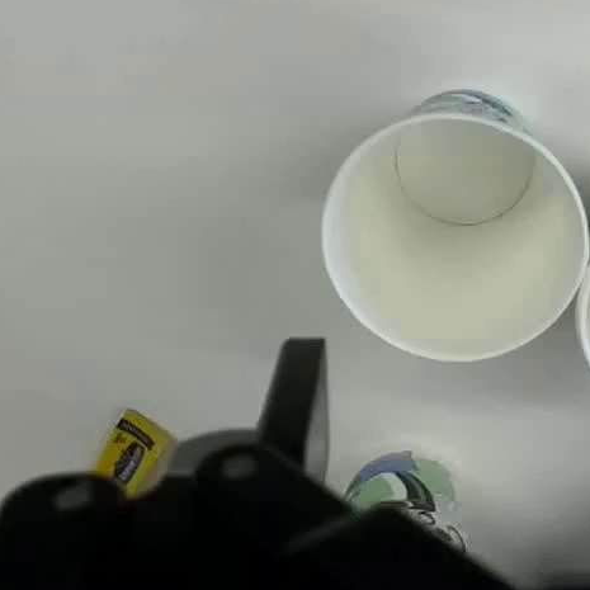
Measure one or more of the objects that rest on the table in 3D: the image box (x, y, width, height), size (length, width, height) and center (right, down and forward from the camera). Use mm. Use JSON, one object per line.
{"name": "white paper cup", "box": [322, 91, 265, 271], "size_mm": [88, 68, 103], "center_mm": [65, -31, 361]}

